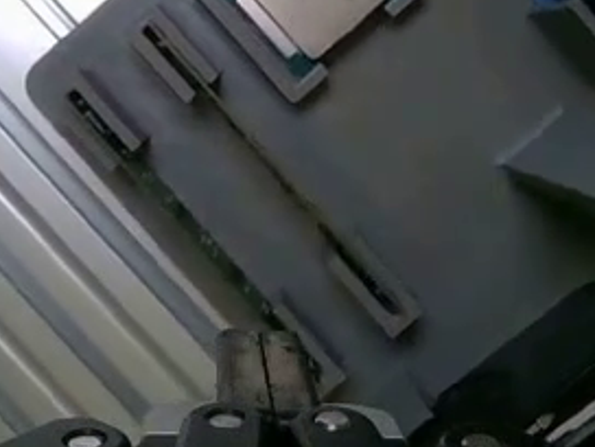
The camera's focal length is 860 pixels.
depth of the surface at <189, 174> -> 0.326 meters
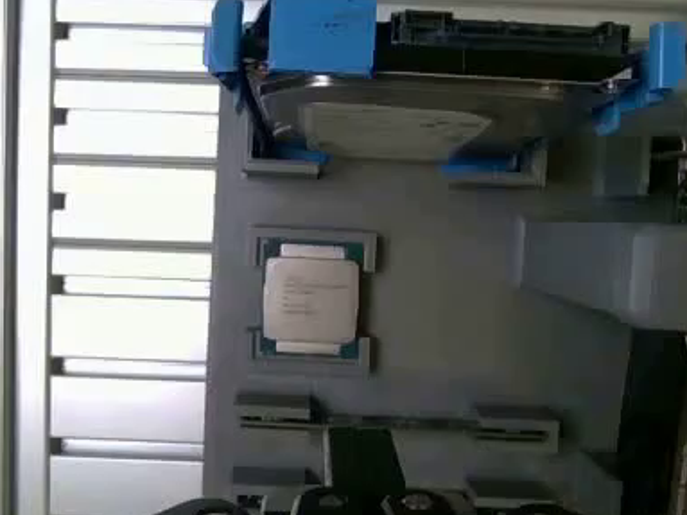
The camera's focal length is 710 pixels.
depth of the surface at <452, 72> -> 0.181 meters
